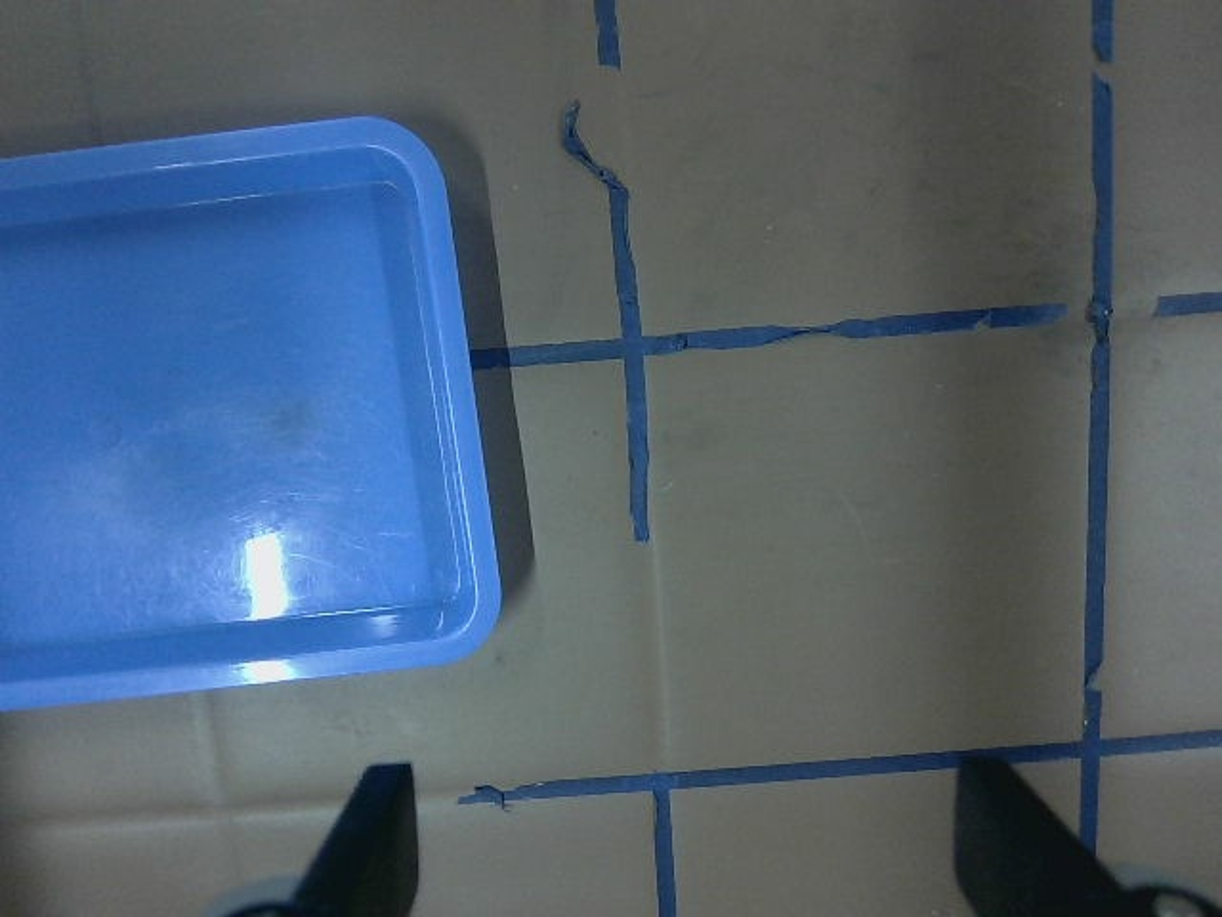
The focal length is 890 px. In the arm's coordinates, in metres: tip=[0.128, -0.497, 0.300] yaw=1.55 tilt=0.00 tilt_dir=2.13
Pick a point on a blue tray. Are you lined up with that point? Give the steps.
Blue tray: at (230, 381)
Going straight down, the gripper lands at: (637, 504)
Error right in the picture ≈ -0.207 m
Error up in the picture ≈ 0.069 m
Picture right, in the arm's axes = (cos(yaw), sin(yaw)) = (cos(1.55), sin(1.55)) = (0.021, 1.000)
Picture up, in the arm's axes = (-sin(yaw), cos(yaw)) = (-1.000, 0.021)
Move = error right · picture right + error up · picture up = -0.207 · (0.021, 1.000) + 0.069 · (-1.000, 0.021) = (-0.073, -0.206) m
Target = tip + move = (0.128, -0.497) + (-0.073, -0.206) = (0.055, -0.703) m
Length of the move = √((-0.073)² + (-0.206)²) = 0.219 m
Lined up (within 0.02 m)? 0.219 ≥ 0.02, so no
